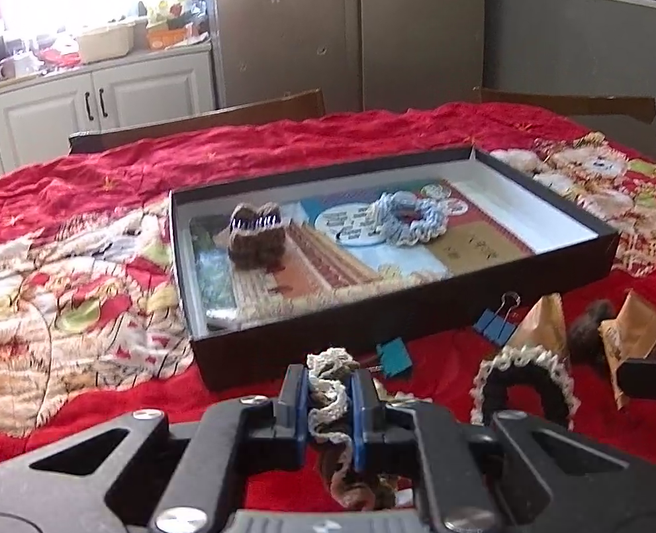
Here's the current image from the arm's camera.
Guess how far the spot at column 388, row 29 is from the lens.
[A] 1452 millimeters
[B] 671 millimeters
A
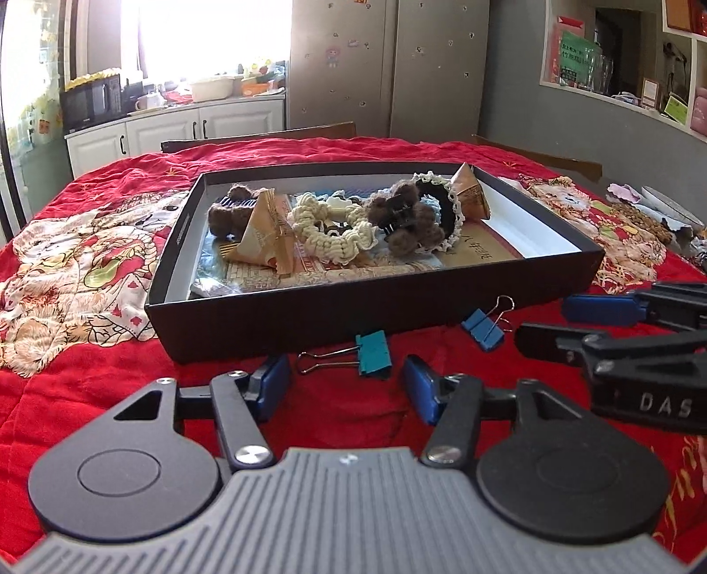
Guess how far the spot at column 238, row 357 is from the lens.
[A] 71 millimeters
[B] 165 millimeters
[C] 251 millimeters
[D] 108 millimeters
B
